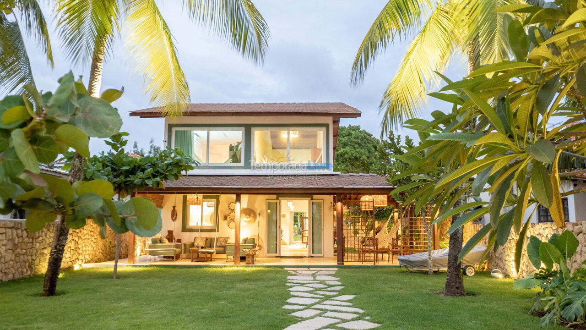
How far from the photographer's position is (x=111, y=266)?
1248 cm

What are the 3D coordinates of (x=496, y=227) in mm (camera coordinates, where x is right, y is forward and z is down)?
(1136, 2439, 346)

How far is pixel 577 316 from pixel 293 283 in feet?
18.1

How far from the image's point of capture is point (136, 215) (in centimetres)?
63

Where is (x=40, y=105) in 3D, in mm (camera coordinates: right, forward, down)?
(-290, 501, -69)

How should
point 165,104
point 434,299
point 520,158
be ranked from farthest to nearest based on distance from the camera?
point 165,104
point 434,299
point 520,158

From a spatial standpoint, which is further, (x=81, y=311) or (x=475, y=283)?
(x=475, y=283)

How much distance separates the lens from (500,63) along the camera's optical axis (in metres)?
2.17

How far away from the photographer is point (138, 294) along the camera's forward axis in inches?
310

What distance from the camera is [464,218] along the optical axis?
2.77 metres

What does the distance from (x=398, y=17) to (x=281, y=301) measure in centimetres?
510

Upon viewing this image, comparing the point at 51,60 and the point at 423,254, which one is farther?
the point at 423,254

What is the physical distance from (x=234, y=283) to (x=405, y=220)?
7.05m

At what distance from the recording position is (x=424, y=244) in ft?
45.3

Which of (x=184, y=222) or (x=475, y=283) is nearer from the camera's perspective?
(x=475, y=283)

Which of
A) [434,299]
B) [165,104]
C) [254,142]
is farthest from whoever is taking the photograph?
[254,142]

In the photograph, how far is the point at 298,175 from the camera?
574 inches

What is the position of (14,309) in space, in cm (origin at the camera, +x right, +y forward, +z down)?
(-417, 655, 216)

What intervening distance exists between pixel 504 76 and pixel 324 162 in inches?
488

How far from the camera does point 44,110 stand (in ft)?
1.68

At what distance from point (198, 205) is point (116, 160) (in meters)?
6.18

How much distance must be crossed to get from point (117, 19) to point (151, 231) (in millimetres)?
8111

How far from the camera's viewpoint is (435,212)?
11.9 ft
